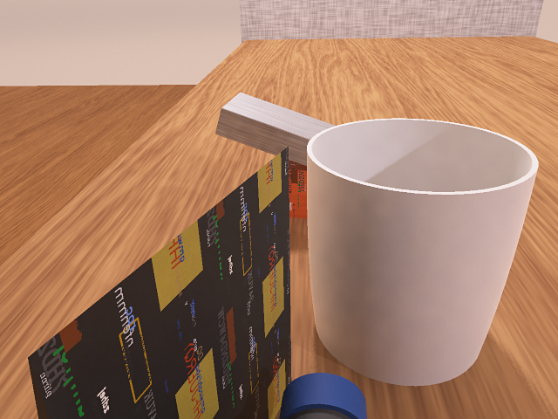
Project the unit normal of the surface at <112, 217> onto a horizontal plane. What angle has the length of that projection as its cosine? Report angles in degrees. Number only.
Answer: 90
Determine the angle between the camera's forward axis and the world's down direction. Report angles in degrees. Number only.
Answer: 63
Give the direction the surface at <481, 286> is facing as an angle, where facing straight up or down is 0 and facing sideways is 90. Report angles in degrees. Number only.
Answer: 88
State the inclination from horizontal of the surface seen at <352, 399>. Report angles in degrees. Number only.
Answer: 40
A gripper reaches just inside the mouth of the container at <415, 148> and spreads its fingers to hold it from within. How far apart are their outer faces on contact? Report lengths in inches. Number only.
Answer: 3.7
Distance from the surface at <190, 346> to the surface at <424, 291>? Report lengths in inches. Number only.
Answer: 4.1
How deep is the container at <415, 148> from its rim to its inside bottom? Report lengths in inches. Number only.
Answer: 3.8
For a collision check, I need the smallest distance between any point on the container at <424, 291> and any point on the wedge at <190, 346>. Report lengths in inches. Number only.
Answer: 0.9
